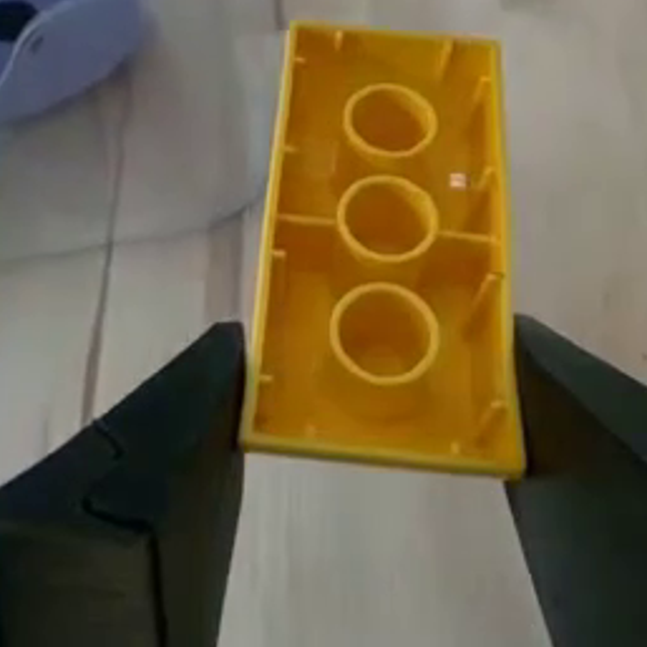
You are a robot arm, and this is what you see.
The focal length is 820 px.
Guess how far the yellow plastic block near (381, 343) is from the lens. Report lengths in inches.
About 4.0 in.
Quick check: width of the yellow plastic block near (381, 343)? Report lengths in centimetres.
About 3.1 cm.
